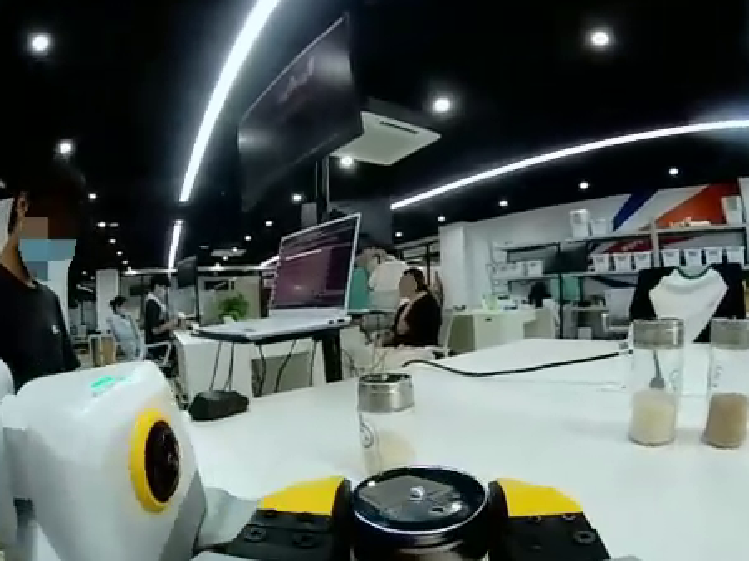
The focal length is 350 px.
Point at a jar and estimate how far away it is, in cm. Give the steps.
Position in the image: (384, 400)
Opposite edges: (359, 424), (411, 424)
Apparent span = 411 - 359 = 52 px
Physical span: about 4.1 cm
Depth = focal length * physical span / apparent span = 350 * 4.1 / 52 = 27.6 cm
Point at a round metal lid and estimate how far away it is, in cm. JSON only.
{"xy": [407, 500], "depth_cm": 9.7}
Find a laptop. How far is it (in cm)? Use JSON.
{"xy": [311, 292], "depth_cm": 83.9}
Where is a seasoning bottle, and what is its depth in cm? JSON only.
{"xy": [658, 341], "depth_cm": 27.0}
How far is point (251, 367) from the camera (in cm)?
150.5
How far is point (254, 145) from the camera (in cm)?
87.4
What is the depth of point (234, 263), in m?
5.259
